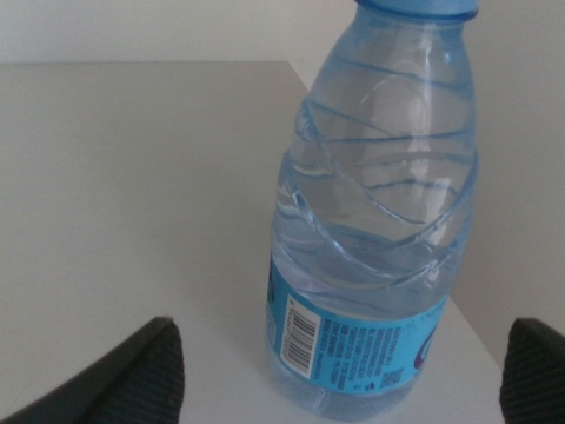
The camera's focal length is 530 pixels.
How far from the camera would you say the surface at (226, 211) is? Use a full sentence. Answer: The surface at (226, 211) is at a depth of 30.3 centimeters.
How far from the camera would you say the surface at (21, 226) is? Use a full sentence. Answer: The surface at (21, 226) is at a depth of 27.7 centimeters.
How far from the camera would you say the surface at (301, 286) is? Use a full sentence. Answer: The surface at (301, 286) is at a depth of 17.3 centimeters.
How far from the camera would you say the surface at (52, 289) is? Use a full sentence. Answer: The surface at (52, 289) is at a depth of 24.5 centimeters.
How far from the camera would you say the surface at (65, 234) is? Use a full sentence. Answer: The surface at (65, 234) is at a depth of 27.5 centimeters.
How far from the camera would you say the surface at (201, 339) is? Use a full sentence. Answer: The surface at (201, 339) is at a depth of 22.9 centimeters.
